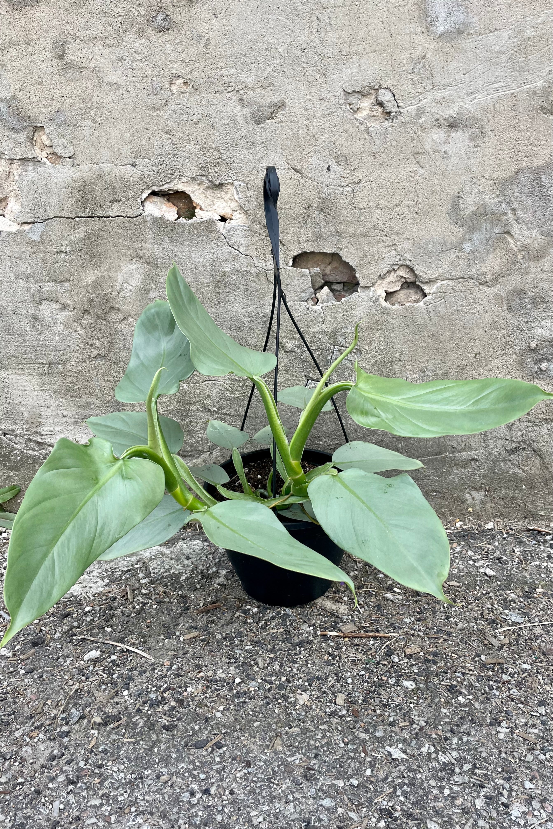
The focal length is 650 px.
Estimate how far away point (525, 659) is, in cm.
87.4
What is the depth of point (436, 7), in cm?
95.5
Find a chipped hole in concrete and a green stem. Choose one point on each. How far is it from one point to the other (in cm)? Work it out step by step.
Chipped hole in concrete: at (195, 201), depth: about 105.9 cm
Green stem: at (318, 403), depth: about 85.5 cm
Difference in the image plane: about 38.2 cm
Depth difference = 105.9 - 85.5 = 20.4 cm
Total distance = sqrt(difference in the image plane^2 + depth difference^2) = sqrt(38.2^2 + 20.4^2) = 43.3 cm
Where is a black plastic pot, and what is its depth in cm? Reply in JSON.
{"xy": [279, 577], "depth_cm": 91.1}
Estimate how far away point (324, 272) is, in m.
1.079
